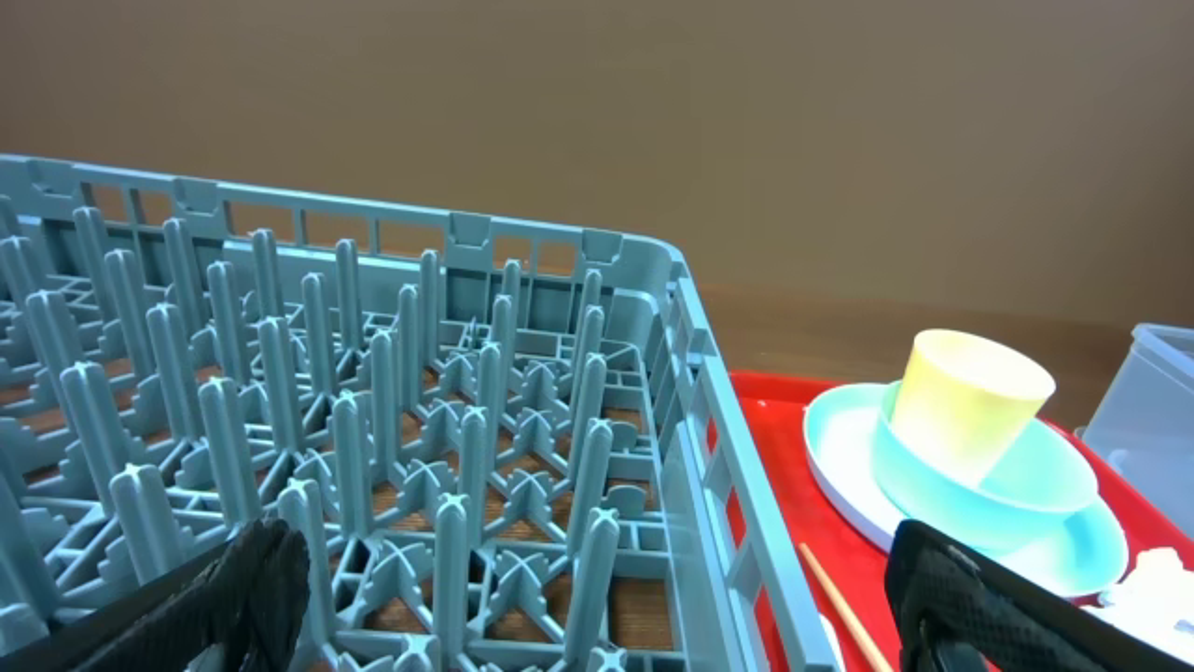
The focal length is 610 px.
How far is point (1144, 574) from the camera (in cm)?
32.0
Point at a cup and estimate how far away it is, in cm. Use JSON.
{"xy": [967, 404], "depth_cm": 33.7}
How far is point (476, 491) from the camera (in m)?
0.27
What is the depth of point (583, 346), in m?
0.36
